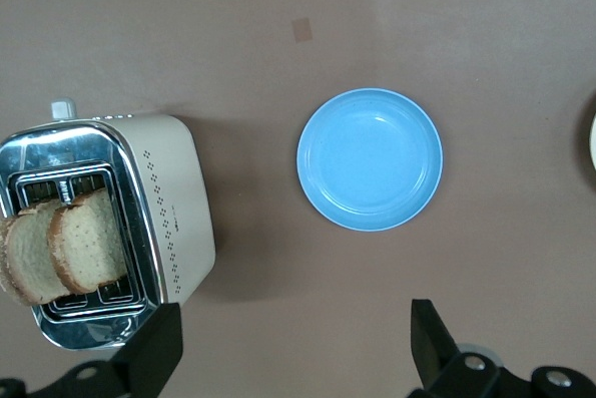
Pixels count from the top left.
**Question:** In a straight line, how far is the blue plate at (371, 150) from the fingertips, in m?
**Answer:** 0.396 m in a straight line.

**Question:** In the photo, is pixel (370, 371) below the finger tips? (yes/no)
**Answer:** Yes.

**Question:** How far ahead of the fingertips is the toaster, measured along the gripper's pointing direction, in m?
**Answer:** About 0.249 m.

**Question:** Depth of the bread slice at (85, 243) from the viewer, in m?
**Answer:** Maybe 0.385 m.

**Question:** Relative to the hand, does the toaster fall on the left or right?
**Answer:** From what I can see, left.

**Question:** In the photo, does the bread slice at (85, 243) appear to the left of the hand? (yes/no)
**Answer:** Yes

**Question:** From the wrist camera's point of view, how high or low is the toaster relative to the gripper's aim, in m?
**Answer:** Around 0.045 m up, I think.

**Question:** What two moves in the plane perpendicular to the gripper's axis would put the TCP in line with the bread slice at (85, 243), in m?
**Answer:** Move the gripper 0.228 m left and 0.038 m down.

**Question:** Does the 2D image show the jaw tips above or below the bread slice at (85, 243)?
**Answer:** In the 2D image, the jaw tips are below the bread slice at (85, 243).

